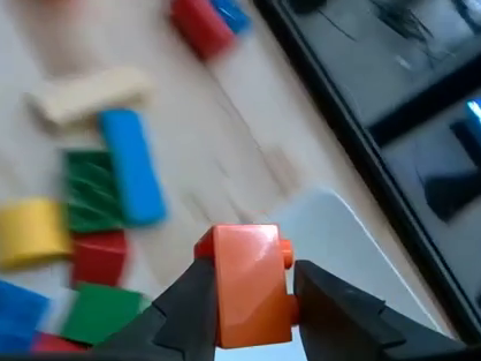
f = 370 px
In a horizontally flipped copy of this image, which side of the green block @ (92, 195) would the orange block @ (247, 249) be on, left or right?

left

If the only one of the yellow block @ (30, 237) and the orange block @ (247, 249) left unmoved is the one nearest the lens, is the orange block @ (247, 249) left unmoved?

yes

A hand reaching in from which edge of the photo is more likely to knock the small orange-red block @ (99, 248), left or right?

left

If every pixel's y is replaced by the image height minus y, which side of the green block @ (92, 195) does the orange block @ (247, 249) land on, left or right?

right

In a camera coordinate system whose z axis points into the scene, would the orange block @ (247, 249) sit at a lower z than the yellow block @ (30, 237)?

yes

